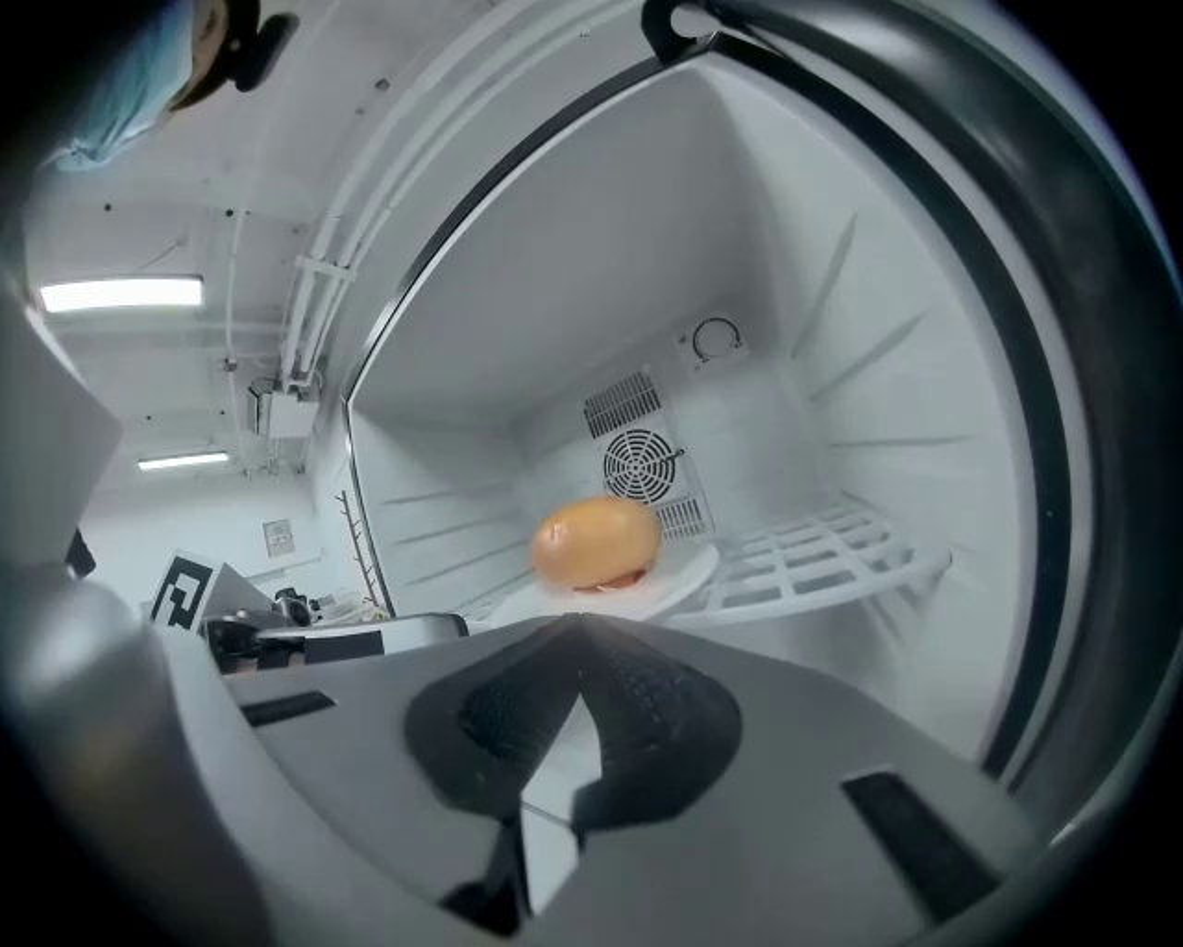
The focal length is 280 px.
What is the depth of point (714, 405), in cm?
25.4
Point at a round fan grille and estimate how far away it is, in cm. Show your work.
Pixel: (638, 461)
Edge pixels: (604, 455), (674, 473)
Apparent size = sqrt((674 - 604)**2 + (473 - 455)**2) = 72 px
True size ~ 8.0 cm
Distance = focal length * true size / apparent size = 280 * 8.0 / 72 = 31.1 cm
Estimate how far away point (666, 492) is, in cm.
28.4
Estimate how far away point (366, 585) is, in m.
1.80
